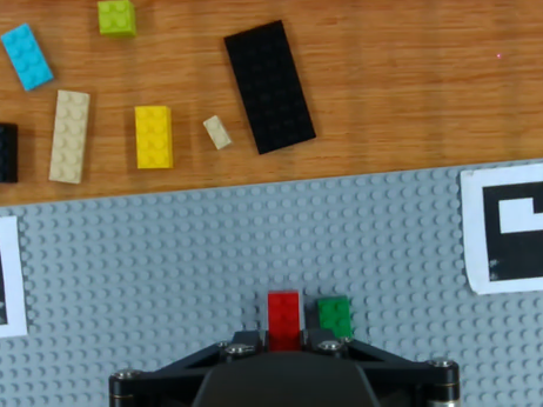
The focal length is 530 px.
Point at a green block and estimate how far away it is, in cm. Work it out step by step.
Pixel: (116, 20)
Endpoints: (99, 18), (134, 18)
Size in the image = 134 - 99 = 35 px
Real size ≈ 1.8 cm
Depth = focal length * real size / size in the image = 530 * 1.8 / 35 = 27.3 cm
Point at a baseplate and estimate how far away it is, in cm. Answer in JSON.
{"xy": [154, 267], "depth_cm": 28.8}
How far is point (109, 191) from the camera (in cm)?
29.0
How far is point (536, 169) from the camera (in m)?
0.277
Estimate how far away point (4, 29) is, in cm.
28.8
